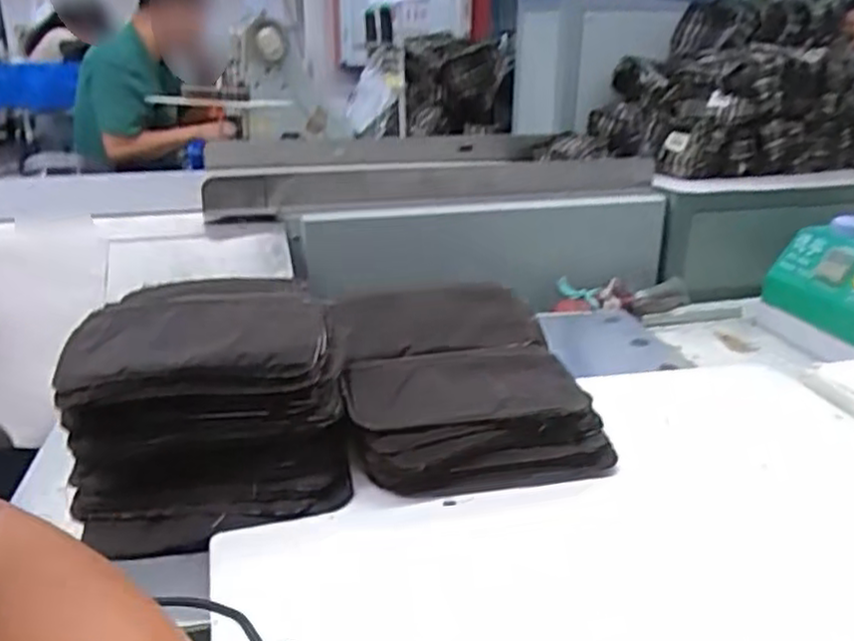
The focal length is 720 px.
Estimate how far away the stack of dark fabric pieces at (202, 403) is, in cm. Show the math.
Opposite edges: (55, 405), (343, 405)
Actual size ≈ 22.4 cm
Apparent size = 343 − 55 = 288 px
Distance from the camera = focal length × actual size / apparent size = 720 × 22.4 / 288 = 56.0 cm
